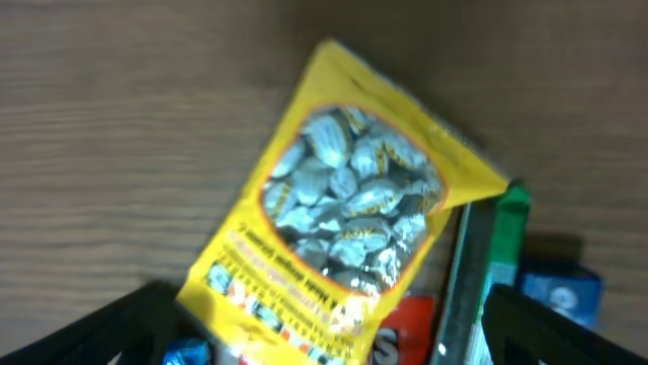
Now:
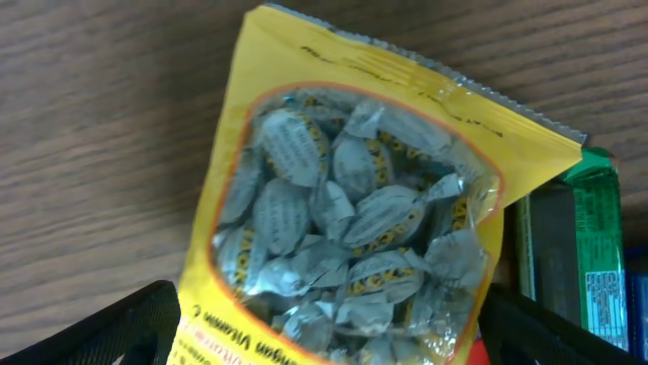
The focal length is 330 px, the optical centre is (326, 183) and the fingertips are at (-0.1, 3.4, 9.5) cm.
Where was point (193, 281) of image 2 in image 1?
[244, 208]
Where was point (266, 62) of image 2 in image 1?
[327, 82]
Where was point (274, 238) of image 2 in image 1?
[304, 193]
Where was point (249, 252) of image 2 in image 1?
[285, 199]
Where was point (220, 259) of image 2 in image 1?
[265, 198]
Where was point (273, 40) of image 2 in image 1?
[335, 69]
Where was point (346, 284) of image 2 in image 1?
[342, 231]
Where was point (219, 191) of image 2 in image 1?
[274, 155]
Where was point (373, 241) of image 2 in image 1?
[364, 209]
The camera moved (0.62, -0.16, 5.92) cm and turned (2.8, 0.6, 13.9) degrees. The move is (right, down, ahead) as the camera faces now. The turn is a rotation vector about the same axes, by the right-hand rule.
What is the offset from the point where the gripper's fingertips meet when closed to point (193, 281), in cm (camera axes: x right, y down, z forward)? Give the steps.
Same point in image 1: (244, 208)
Lens distortion: small
Corrected for the turn = (244, 208) rotated by (-2.8, -0.6, -13.9) degrees = (250, 244)
Shift in x = 250 - 193 = 57 px
Pixels from centre = 250 - 326 = -76 px
Depth = (focal length * move right - pixels from centre * move ahead) / shift = (330 * 0.62 - (-76) * 5.92) / 57 = (204.6 - (-449.92)) / 57 = 654.52 / 57 = 11.5 cm
Right of the camera = (x - centre x) * depth / focal length = (193 - 326) * 11.5 / 330 = -4.6 cm
Down from the camera = (y - centre y) * depth / focal length = (281 - 183) * 11.5 / 330 = 3.4 cm
From the fingertips = (right, down, depth) - fingertips = (-4.6, 3.4, 11.5) - (-0.1, 3.4, 9.5) = (-4.5, 0.0, 2.0) cm
If I closed now, would that point be between the fingertips? no
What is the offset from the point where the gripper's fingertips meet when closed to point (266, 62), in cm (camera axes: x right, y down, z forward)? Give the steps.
Same point in image 1: (327, 82)
Lens distortion: small
Corrected for the turn = (327, 82) rotated by (-2.8, -0.6, -13.9) degrees = (302, 102)
Shift in y = 102 - 62 = 40 px
Pixels from centre = 102 - 183 = -81 px
Depth = (focal length * move down - pixels from centre * move ahead) / shift = (330 * (-0.16) - (-81) * 5.92) / 40 = (-52.8 - (-479.52)) / 40 = 426.72 / 40 = 10.7 cm
Right of the camera = (x - centre x) * depth / focal length = (266 - 326) * 10.7 / 330 = -1.9 cm
Down from the camera = (y - centre y) * depth / focal length = (62 - 183) * 10.7 / 330 = -3.9 cm
From the fingertips = (right, down, depth) - fingertips = (-1.9, -3.9, 10.7) - (-0.1, 3.4, 9.5) = (-1.8, -7.3, 1.2) cm
If I closed now, would that point be between the fingertips? no
